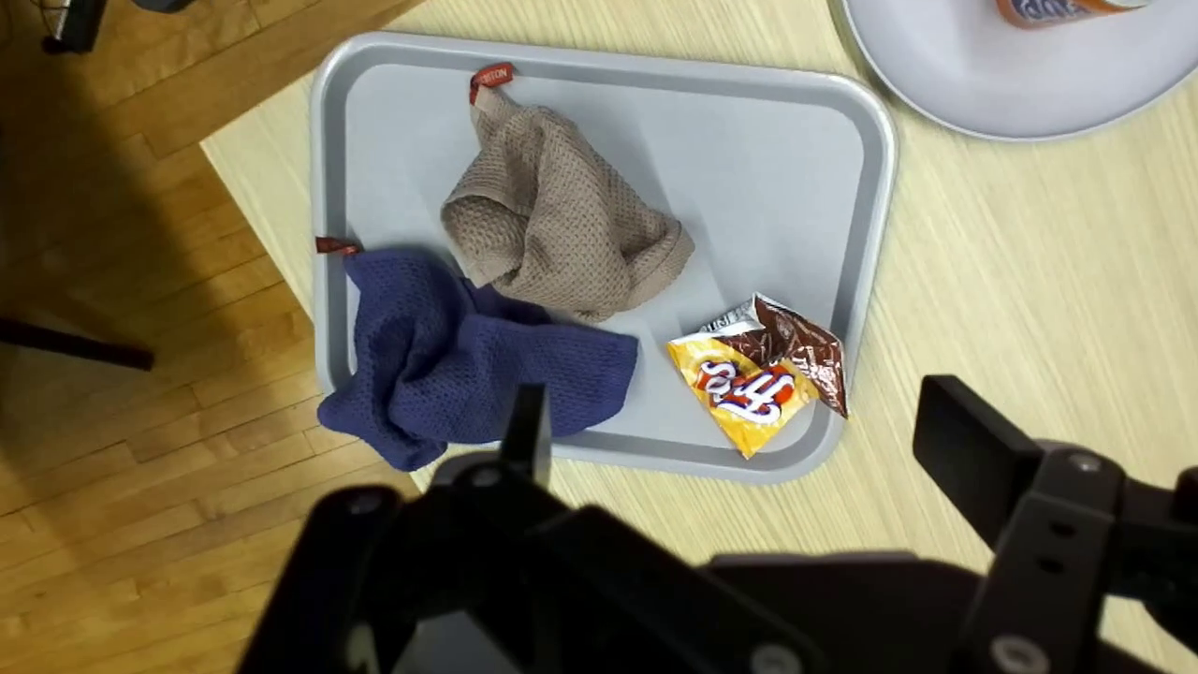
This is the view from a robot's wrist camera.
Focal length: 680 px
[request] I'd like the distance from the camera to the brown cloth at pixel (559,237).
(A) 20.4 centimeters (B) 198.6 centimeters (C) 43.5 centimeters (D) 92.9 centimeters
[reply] (C) 43.5 centimeters
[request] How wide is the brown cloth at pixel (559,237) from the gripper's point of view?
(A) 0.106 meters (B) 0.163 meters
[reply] (A) 0.106 meters
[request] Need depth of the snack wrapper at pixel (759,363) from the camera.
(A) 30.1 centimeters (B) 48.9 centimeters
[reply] (B) 48.9 centimeters
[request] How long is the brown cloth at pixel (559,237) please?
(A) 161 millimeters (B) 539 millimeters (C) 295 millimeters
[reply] (A) 161 millimeters
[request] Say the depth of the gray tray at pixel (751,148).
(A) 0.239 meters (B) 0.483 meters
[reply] (B) 0.483 meters
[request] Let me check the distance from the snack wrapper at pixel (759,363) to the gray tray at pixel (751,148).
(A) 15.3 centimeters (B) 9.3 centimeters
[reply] (A) 15.3 centimeters
